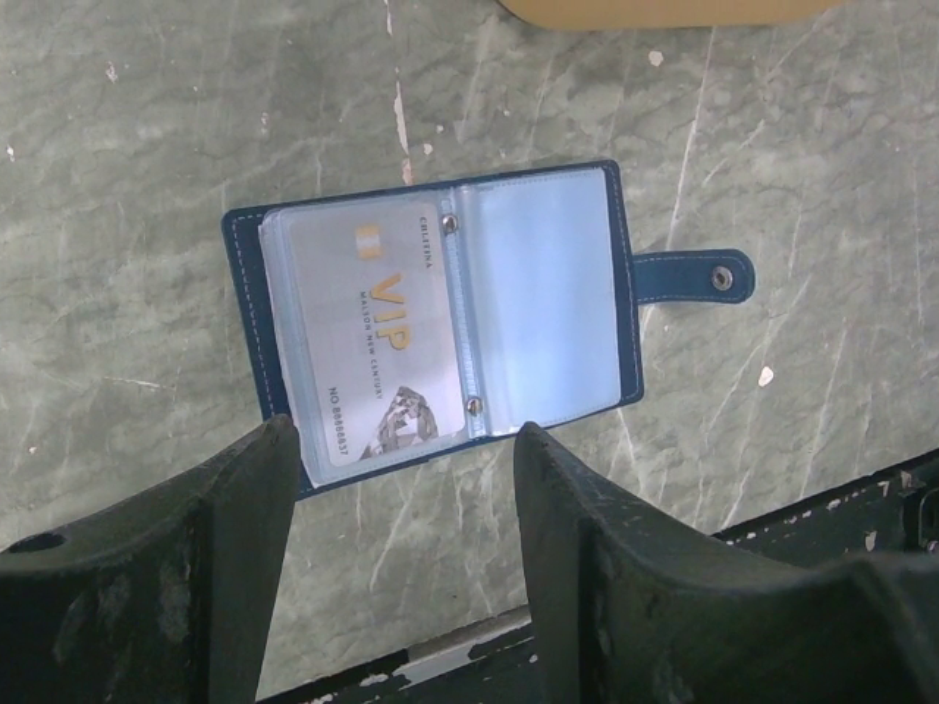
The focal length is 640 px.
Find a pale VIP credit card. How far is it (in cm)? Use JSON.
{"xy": [366, 245], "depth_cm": 21.7}
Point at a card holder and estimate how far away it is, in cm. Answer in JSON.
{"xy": [439, 297], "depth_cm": 23.0}
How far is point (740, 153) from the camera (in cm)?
28.8
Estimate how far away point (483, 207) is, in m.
0.23
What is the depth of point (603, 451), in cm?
28.1
